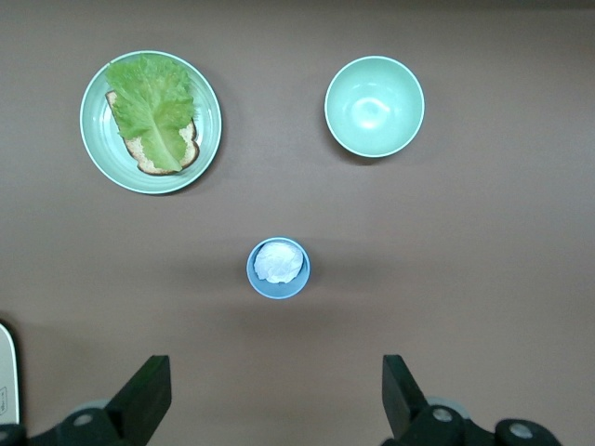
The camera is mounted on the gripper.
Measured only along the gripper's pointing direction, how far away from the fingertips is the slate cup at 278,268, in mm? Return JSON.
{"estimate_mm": 341}
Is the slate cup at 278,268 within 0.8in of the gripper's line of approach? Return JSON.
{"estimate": false}
